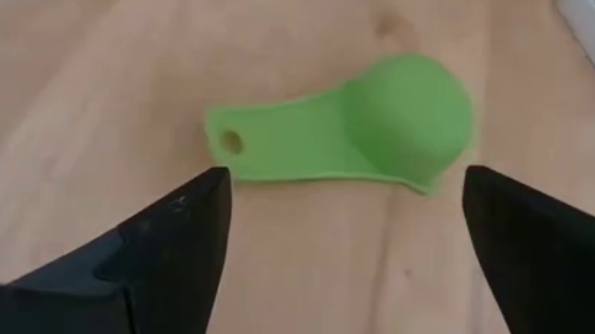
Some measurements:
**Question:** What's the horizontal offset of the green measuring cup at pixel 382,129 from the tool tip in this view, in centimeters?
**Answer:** right: 2.3

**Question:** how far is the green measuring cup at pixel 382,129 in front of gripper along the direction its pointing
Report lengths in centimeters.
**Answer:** 8.5

